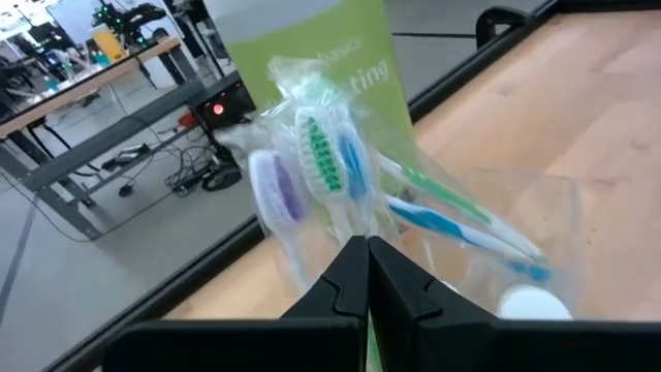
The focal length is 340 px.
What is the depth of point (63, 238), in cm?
247.1
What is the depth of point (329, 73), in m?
0.19
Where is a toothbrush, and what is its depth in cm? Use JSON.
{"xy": [281, 205], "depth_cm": 11.6}
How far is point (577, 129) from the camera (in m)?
0.30
